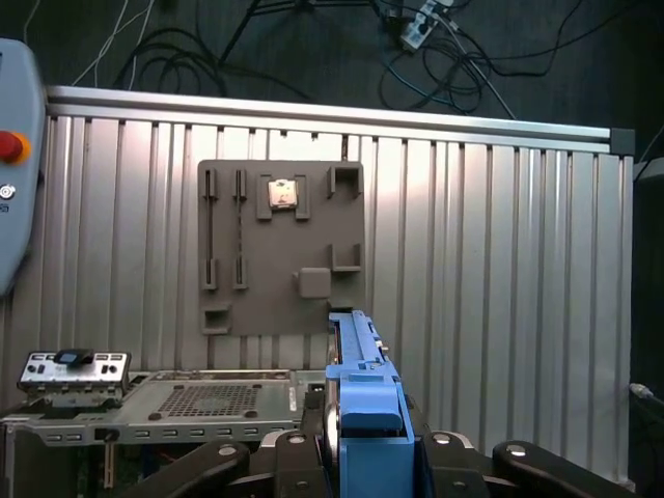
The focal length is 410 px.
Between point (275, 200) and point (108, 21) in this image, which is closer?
point (275, 200)

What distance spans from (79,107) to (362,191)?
0.364 meters

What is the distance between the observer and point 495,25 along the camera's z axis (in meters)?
1.462

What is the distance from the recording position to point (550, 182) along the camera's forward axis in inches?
22.35

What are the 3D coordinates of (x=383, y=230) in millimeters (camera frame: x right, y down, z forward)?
(67, -31, 540)

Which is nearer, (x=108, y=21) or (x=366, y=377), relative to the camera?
(x=366, y=377)

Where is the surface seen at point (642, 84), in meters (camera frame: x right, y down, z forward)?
(1.171, -0.639, 1.529)

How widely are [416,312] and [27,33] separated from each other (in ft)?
5.044

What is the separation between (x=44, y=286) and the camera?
0.490 m

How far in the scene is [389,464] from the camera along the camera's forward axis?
10.9 cm

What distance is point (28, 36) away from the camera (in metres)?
1.299

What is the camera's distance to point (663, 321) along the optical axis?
151.3 centimetres

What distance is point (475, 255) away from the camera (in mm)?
553

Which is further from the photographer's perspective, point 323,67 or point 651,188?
point 651,188

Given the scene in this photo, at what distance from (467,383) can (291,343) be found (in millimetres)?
242

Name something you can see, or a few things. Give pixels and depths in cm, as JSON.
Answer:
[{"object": "grey fixture plate", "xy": [281, 249], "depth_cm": 51.3}, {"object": "ribbed metal table", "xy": [498, 259], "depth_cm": 55.6}, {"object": "teach pendant", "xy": [17, 157], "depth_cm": 45.5}, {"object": "disk", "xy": [358, 364], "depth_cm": 14.2}]

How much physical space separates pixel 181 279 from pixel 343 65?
113.8cm

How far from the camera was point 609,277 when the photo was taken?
0.573 meters
